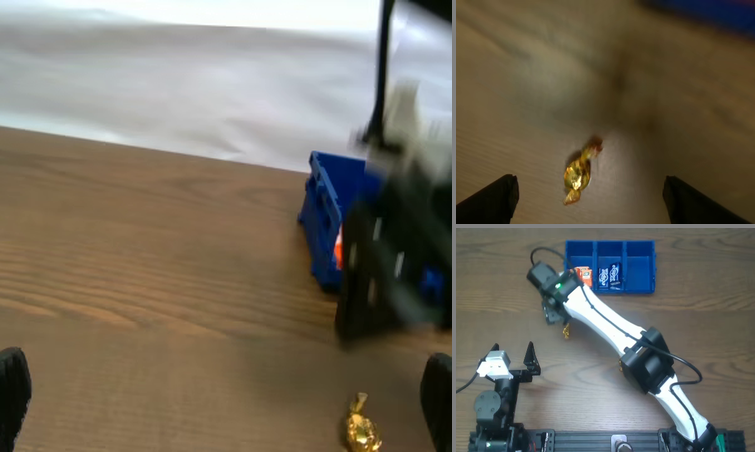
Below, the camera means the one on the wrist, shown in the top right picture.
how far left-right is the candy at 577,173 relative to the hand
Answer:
left: 14 millimeters
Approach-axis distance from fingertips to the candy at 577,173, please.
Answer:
50 millimeters
